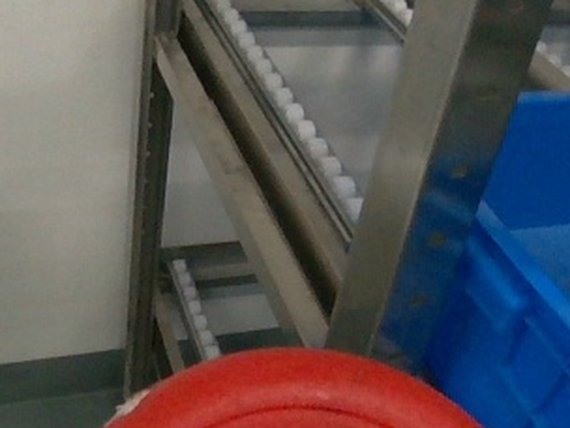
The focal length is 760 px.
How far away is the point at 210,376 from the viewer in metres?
0.077

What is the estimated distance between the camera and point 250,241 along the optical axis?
2.460 ft

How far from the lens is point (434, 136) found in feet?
1.462

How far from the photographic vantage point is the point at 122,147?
1295 mm

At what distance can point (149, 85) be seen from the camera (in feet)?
3.432

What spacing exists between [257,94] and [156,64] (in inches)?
6.13

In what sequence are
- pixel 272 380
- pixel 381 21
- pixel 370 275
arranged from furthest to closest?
pixel 381 21
pixel 370 275
pixel 272 380

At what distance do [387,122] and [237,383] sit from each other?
0.421 meters

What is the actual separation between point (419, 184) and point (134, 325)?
0.900m

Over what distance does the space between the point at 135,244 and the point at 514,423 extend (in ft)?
2.577

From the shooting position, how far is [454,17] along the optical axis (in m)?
0.411

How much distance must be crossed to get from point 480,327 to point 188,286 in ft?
3.012

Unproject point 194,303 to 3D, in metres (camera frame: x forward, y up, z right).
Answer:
(1.361, -0.163, -0.166)

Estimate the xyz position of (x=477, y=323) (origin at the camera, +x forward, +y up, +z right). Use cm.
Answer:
(53.2, -7.6, 12.9)

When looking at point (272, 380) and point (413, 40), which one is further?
point (413, 40)

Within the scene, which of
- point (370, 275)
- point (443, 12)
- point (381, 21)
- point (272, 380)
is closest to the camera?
point (272, 380)

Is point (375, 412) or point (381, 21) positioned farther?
point (381, 21)

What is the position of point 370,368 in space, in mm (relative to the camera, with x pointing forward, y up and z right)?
(78, -16, 9)

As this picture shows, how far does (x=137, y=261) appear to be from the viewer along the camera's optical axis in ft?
3.940

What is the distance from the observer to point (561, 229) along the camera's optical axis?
821mm

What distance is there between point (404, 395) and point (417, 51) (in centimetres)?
39.1

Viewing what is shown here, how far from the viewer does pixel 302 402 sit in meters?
0.075
